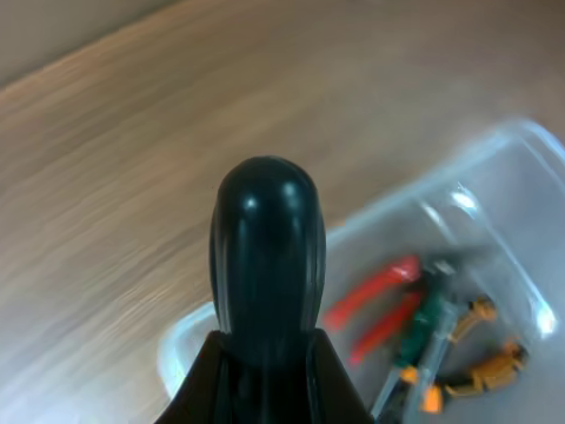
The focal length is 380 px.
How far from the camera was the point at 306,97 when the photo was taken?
38.7 centimetres

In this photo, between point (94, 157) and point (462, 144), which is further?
point (462, 144)

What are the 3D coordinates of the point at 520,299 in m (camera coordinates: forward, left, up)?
(0.347, -0.214, -0.079)

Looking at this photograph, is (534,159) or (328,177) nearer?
(328,177)

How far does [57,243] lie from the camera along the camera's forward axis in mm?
325

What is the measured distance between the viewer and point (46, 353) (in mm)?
300

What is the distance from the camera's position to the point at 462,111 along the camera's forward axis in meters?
0.398

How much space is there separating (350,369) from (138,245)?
0.686 feet

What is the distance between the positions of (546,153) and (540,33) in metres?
0.150

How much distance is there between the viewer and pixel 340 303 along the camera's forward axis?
332mm

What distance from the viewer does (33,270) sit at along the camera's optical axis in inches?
12.48

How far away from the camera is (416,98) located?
15.67 inches

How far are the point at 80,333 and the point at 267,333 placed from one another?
29.2cm

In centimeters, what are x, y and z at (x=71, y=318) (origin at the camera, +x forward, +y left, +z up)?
(30.9, 17.5, -8.8)

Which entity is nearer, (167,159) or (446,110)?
(167,159)

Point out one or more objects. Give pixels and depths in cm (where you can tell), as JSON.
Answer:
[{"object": "pliers", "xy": [401, 272], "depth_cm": 34.4}, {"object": "dark rounded handle", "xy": [267, 249]}]

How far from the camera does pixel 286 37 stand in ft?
1.329

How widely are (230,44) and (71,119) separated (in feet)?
0.575
